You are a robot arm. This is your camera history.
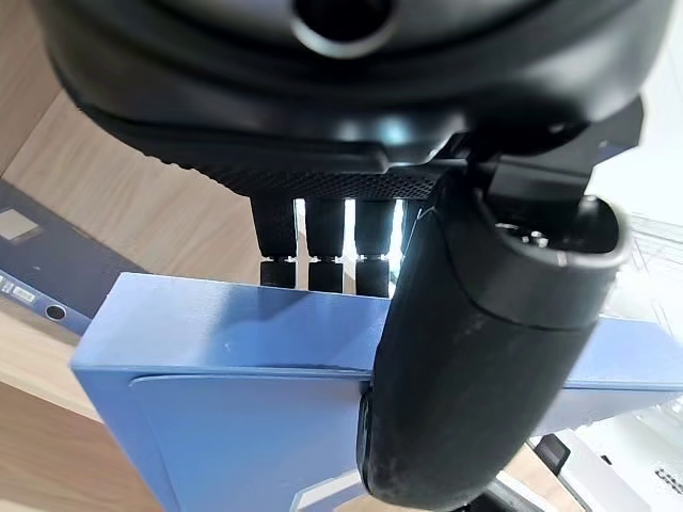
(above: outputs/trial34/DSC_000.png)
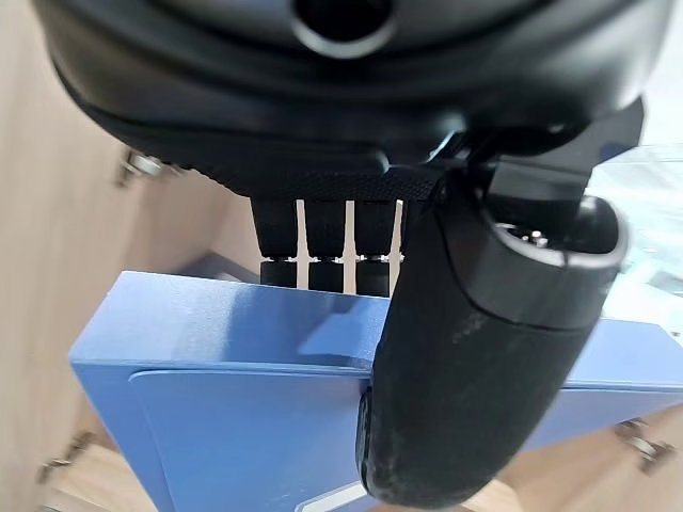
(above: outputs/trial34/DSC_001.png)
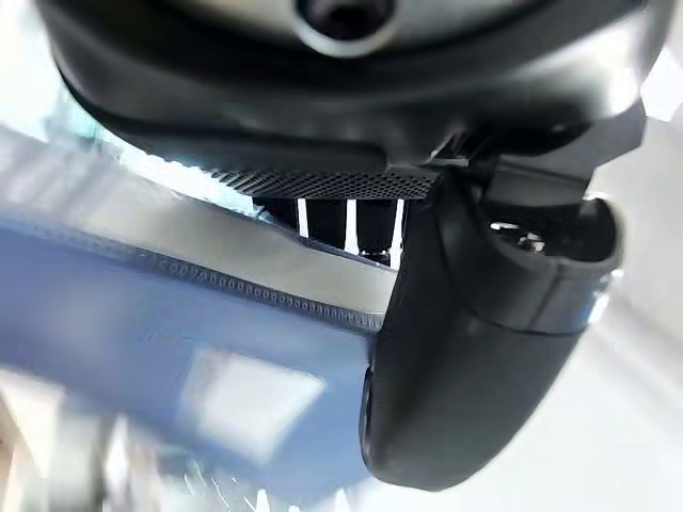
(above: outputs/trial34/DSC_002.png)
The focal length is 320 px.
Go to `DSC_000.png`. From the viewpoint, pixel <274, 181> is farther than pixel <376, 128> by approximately 3 cm.
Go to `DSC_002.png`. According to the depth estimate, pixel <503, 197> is 6 cm from the camera.
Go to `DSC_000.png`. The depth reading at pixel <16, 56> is 34 cm.
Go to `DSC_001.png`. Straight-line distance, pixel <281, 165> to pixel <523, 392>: 8 cm.
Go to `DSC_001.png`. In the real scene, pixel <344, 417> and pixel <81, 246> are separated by 39 cm, point to point.
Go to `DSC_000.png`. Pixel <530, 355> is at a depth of 7 cm.
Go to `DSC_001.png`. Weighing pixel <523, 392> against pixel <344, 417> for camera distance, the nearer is pixel <523, 392>.
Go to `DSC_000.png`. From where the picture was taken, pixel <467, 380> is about 7 cm away.
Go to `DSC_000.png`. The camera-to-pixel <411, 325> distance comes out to 8 cm.
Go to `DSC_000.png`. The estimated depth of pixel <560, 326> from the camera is 6 cm.
